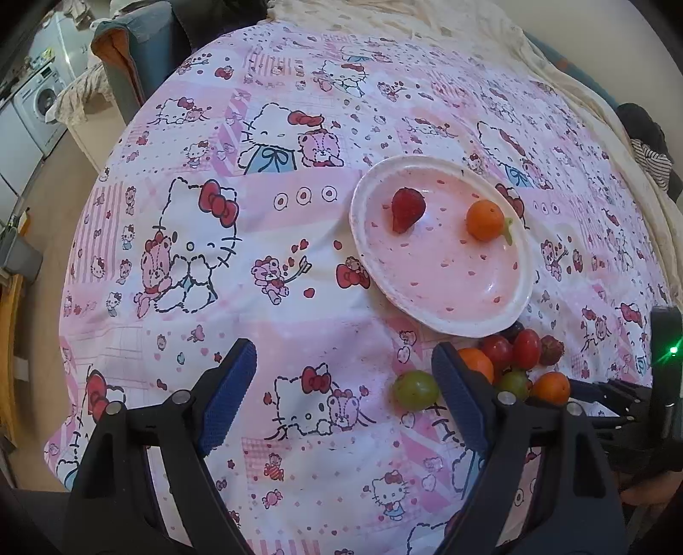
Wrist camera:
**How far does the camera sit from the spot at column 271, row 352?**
167 millimetres

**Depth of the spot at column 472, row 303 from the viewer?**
221 millimetres

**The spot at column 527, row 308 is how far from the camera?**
220 millimetres

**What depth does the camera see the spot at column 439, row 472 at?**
136 millimetres

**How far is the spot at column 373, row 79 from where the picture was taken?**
353 millimetres

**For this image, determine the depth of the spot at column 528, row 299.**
204 millimetres

